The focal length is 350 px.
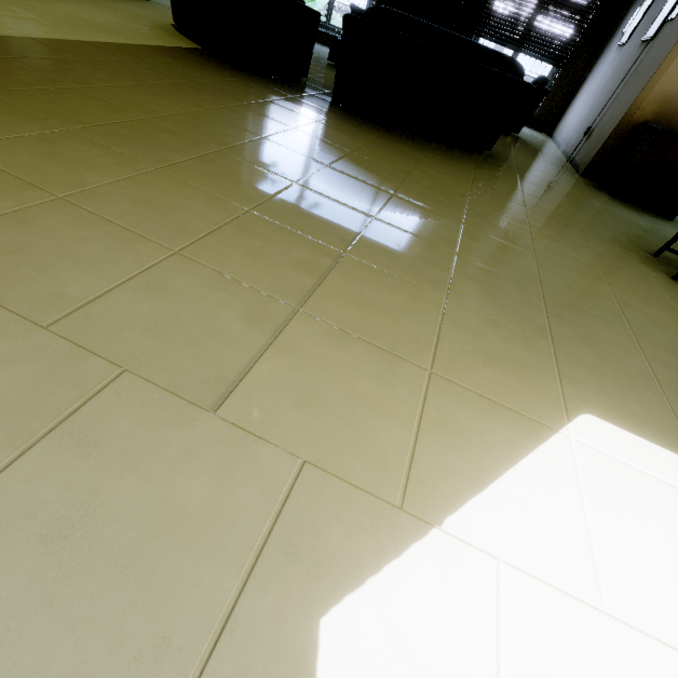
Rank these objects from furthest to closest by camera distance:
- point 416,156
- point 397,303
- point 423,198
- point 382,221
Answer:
point 416,156, point 423,198, point 382,221, point 397,303

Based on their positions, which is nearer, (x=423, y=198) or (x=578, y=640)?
(x=578, y=640)

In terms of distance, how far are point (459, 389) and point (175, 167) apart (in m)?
1.68

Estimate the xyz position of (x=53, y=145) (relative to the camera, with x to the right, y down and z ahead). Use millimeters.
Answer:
(-1276, -867, 1543)

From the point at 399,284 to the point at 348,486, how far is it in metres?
0.95

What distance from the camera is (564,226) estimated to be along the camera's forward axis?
9.57ft

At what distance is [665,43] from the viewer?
4.33 meters

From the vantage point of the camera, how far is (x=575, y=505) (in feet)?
3.11

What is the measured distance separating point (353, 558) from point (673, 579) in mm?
843

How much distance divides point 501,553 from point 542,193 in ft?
12.5

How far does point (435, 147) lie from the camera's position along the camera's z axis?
147 inches

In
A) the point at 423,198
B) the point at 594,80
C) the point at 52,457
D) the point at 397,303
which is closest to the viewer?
the point at 52,457

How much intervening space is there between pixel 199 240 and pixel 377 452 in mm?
1033

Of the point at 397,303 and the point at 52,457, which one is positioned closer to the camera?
the point at 52,457

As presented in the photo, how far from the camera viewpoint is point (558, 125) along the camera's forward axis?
7624 mm

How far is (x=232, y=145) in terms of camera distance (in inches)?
84.3

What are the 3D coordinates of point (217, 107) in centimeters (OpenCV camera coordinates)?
(-91, -174, 260)

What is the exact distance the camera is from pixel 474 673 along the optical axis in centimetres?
63

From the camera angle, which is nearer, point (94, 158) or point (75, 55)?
point (94, 158)

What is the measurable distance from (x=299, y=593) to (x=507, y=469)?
2.13 ft

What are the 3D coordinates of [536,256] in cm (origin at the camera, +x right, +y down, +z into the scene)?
(127, -53, 223)

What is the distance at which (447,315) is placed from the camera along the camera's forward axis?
4.74 feet

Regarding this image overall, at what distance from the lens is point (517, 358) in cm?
136
